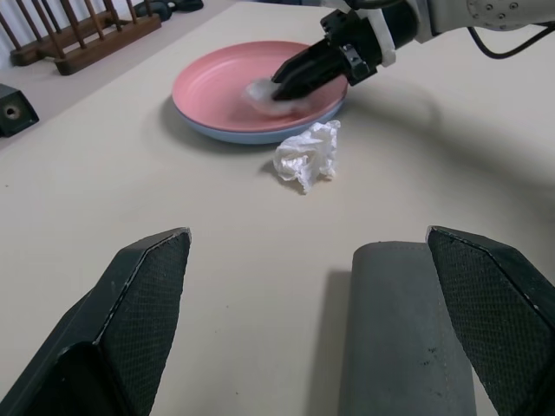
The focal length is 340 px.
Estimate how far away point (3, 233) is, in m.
0.28
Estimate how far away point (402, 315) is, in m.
0.17
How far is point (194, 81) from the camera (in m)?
0.41
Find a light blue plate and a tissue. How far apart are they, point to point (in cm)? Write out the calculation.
Light blue plate: at (264, 138), depth ≈ 32.1 cm
Tissue: at (305, 156), depth ≈ 29.7 cm
Gap across the image ≈ 4.2 cm
Depth gap = 32.1 - 29.7 = 2.4 cm
Straight-line distance = √(gap across the image² + depth gap²) = √(4.2² + 2.4²) = 4.8 cm
